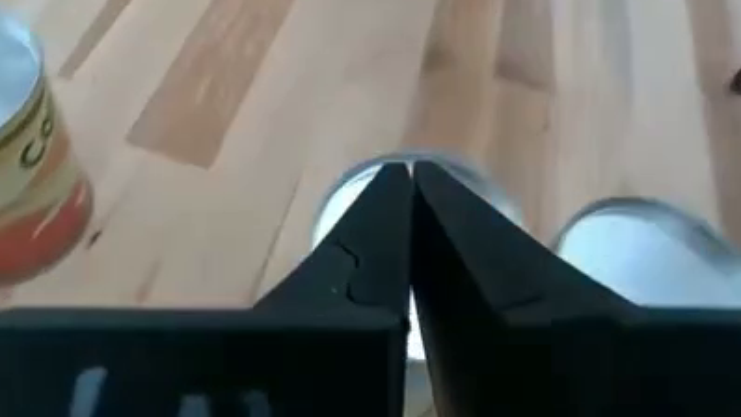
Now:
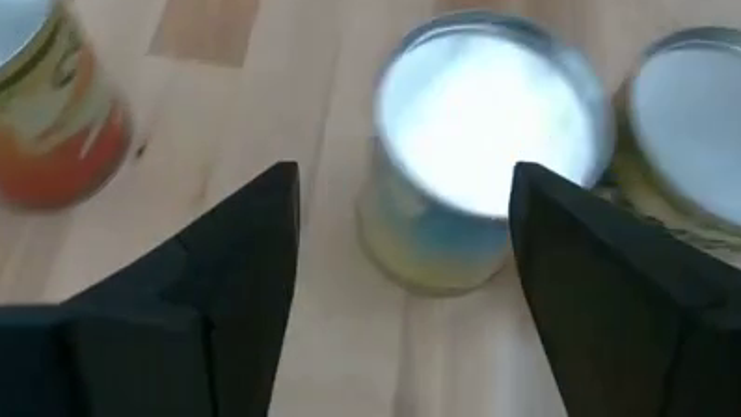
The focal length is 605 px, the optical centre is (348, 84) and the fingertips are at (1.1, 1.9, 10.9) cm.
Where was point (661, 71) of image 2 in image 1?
[591, 232]
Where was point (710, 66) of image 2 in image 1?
[636, 235]
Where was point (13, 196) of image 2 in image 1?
out of view
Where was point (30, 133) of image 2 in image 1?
out of view
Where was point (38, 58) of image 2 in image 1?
[10, 138]
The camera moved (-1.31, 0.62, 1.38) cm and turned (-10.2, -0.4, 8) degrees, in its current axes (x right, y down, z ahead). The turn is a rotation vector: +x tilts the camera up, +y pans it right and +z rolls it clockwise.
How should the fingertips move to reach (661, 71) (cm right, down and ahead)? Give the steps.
Same point in image 1: (591, 232)
Lens distortion: small
Without the rotation = (591, 232) rotated by (10.2, 0.4, -8) degrees = (601, 88)
Disparity in x = 601 - 661 = -60 px
Pixels from centre = 601 - 348 = 253 px
Depth = (focal length * move right - pixels from centre * move ahead) / disparity = (605 * (-1.31) - 253 * 1.38) / (-60) = (-792.55 - 349.14) / (-60) = -1141.69 / (-60) = 19.0 cm
Right of the camera = (x - centre x) * depth / focal length = (661 - 348) * 19.0 / 605 = 9.8 cm
Down from the camera = (y - centre y) * depth / focal length = (71 - 84) * 19.0 / 605 = -0.4 cm
Offset = (right, down, depth) - fingertips = (9.8, -0.4, 19.0) - (1.1, 1.9, 10.9) = (8.7, -2.3, 8.1) cm
Is that point where the fingertips would close? no
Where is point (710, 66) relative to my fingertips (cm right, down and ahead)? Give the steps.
Same point in image 1: (636, 235)
Lens distortion: small
Without the rotation = (636, 235) rotated by (10.2, 0.4, -8) degrees = (645, 84)
Disparity in x = 645 - 710 = -65 px
Pixels from centre = 645 - 348 = 297 px
Depth = (focal length * move right - pixels from centre * move ahead) / disparity = (605 * (-1.31) - 297 * 1.38) / (-65) = (-792.55 - 409.86) / (-65) = -1202.41 / (-65) = 18.5 cm
Right of the camera = (x - centre x) * depth / focal length = (710 - 348) * 18.5 / 605 = 11.1 cm
Down from the camera = (y - centre y) * depth / focal length = (66 - 84) * 18.5 / 605 = -0.6 cm
Offset = (right, down, depth) - fingertips = (11.1, -0.6, 18.5) - (1.1, 1.9, 10.9) = (10.0, -2.5, 7.6) cm
Is that point where the fingertips would close? no
